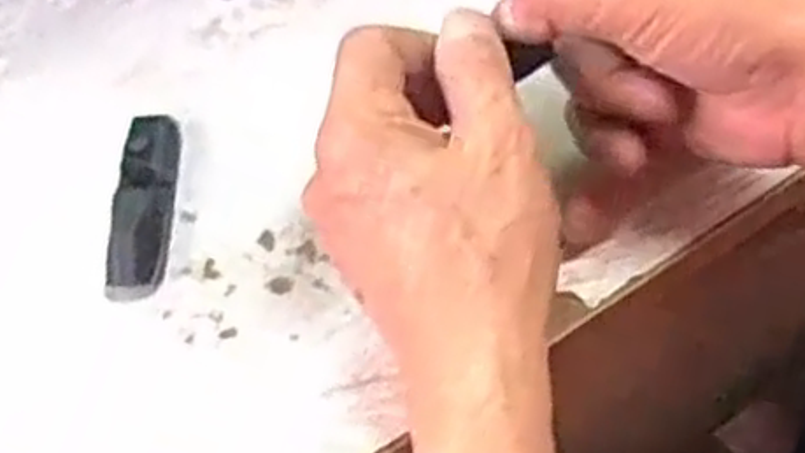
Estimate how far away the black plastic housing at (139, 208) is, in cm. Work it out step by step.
Edge pixels: (153, 115), (132, 302)
Actual size ≈ 7.0 cm
Size in the image = √((153 − 132)² + (302 − 115)²) = 188 px
Focal length ≈ 1150 px
Distance = focal length × actual size ÷ size in the image = 1150 × 7.0 ÷ 188 = 42.8 cm
